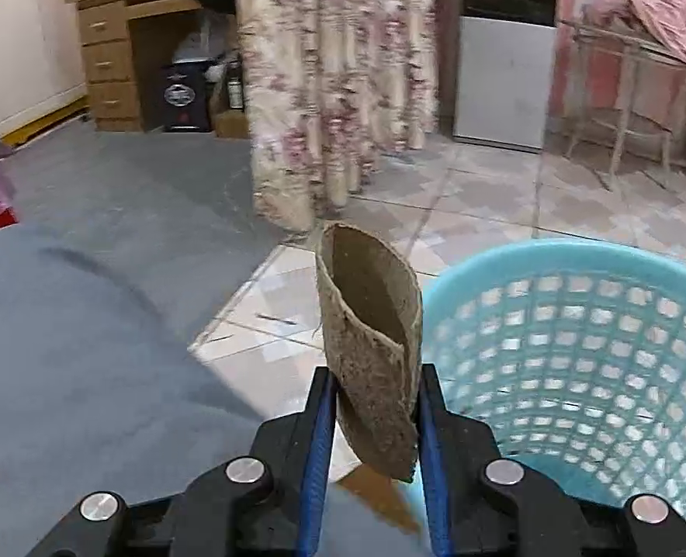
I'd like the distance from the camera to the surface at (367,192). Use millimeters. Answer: Approx. 1443 millimeters
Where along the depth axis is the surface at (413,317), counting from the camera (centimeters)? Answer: Approx. 10.6 centimeters
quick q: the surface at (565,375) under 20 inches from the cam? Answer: Yes
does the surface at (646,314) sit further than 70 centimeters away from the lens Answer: No
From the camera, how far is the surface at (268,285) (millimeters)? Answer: Approx. 1104 millimeters
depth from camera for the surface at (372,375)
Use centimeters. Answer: Approx. 10.2 centimeters
